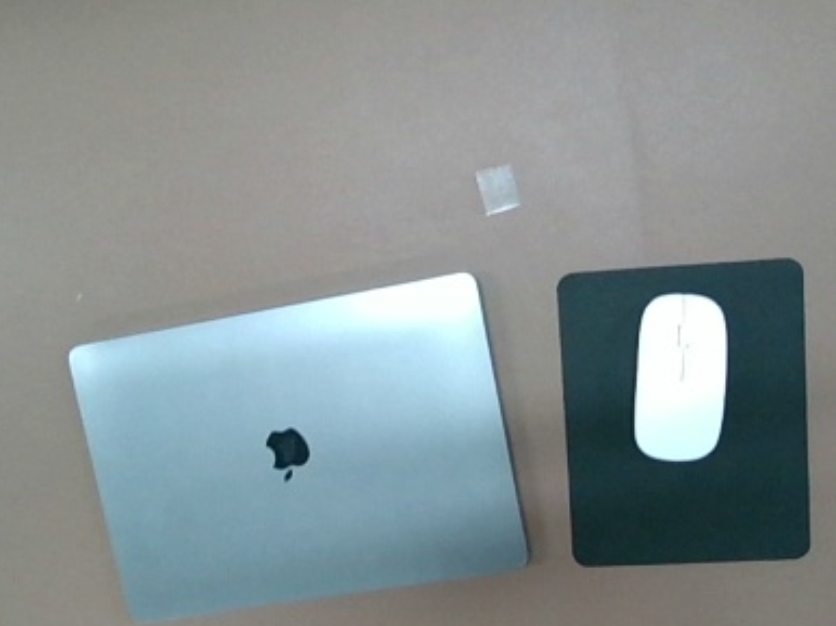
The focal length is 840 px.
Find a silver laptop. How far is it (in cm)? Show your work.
Position in the image: (306, 449)
Endpoints: (99, 494), (501, 418)
Apparent size = √((501 − 99)² + (494 − 418)²) = 409 px
Actual size ≈ 30.1 cm
Distance from the camera = focal length × actual size ÷ apparent size = 840 × 30.1 ÷ 409 = 61.8 cm
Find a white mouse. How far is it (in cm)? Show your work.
Position in the image: (681, 360)
Endpoints: (676, 461), (686, 294)
Apparent size = √((686 − 676)² + (461 − 294)²) = 167 px
Actual size ≈ 11.4 cm
Distance from the camera = focal length × actual size ÷ apparent size = 840 × 11.4 ÷ 167 = 57.3 cm
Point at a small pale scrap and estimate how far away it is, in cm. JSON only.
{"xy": [497, 187], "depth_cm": 57.0}
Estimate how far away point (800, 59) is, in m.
0.541
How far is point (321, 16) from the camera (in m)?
0.568
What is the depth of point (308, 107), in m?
0.576
